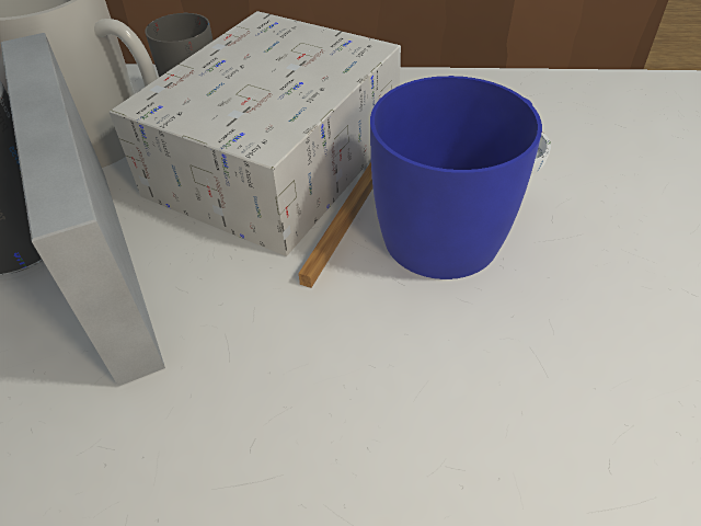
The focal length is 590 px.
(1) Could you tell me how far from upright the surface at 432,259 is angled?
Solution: approximately 10 deg
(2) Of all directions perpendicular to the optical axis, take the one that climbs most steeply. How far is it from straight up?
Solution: approximately 47 deg
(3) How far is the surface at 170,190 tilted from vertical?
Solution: approximately 0 deg
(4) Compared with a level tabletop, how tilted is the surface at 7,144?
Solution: approximately 90 deg
